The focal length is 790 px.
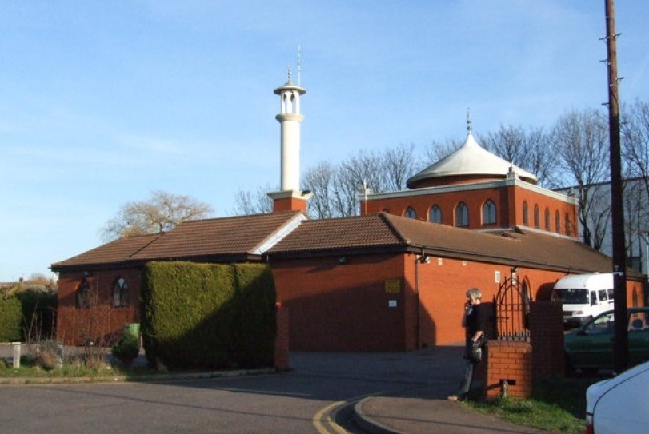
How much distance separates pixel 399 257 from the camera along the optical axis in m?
27.2

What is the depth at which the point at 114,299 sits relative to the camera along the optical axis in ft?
119

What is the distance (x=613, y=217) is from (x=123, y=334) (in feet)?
38.0

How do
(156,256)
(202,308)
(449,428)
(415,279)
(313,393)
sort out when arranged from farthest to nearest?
(156,256) > (415,279) > (202,308) > (313,393) > (449,428)

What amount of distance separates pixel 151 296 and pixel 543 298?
78.8 ft

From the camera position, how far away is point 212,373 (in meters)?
18.5

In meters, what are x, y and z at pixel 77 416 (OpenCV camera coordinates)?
(-3.79, 3.06, 12.02)

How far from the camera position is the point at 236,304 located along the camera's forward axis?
19.9 metres

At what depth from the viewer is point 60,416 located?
1208 cm

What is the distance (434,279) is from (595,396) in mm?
24409

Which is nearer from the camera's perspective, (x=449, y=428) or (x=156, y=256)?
(x=449, y=428)

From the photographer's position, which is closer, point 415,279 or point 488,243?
point 415,279

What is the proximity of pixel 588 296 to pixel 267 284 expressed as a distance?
19.1 metres

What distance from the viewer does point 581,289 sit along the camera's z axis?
114ft

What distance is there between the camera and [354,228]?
3010 cm

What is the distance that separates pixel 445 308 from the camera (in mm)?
29512

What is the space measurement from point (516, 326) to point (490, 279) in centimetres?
830

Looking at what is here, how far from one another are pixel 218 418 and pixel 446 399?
4.02m

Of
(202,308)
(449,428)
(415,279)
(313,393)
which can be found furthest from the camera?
(415,279)

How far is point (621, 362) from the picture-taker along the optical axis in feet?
42.4

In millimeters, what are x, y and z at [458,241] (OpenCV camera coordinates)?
(5525, 1020, 32291)

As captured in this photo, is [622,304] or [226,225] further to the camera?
[226,225]

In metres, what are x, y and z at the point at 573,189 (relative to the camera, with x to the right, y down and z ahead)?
(19.09, -2.15, 60.28)
